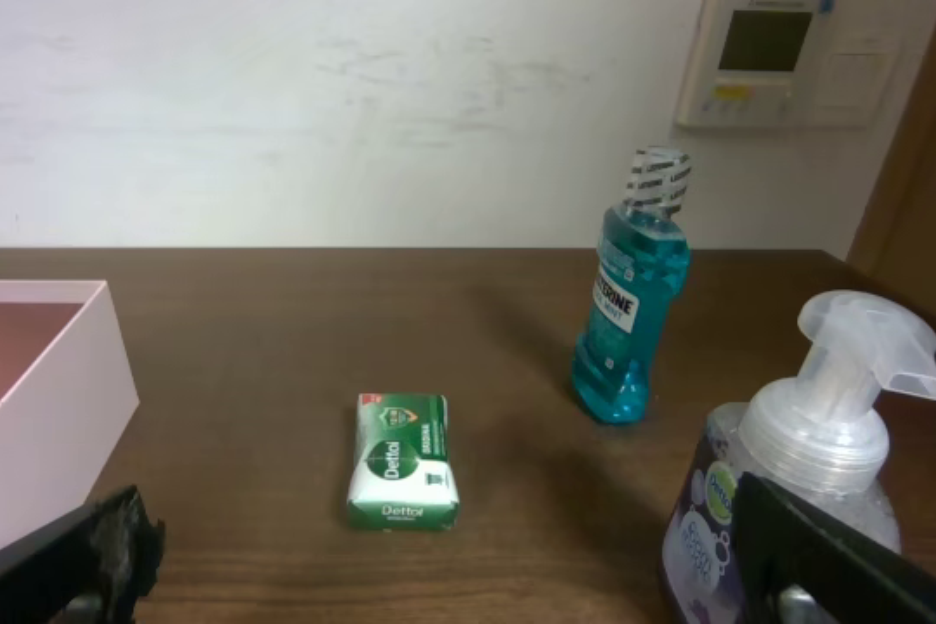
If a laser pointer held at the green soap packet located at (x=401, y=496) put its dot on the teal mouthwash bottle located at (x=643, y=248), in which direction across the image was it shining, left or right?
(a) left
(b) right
(b) right
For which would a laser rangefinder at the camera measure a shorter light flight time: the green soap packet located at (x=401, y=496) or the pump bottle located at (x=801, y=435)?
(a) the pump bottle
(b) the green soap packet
(a) the pump bottle
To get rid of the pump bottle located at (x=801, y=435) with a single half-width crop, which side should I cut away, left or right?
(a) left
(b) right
(b) right
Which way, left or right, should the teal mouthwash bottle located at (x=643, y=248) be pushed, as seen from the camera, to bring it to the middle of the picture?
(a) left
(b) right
(a) left
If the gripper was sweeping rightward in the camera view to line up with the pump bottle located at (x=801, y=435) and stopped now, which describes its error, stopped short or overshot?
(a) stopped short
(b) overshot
(a) stopped short
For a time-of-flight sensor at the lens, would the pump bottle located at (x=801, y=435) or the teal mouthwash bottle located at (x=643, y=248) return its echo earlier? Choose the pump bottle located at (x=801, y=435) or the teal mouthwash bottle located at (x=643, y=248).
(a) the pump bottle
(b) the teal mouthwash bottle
(a) the pump bottle
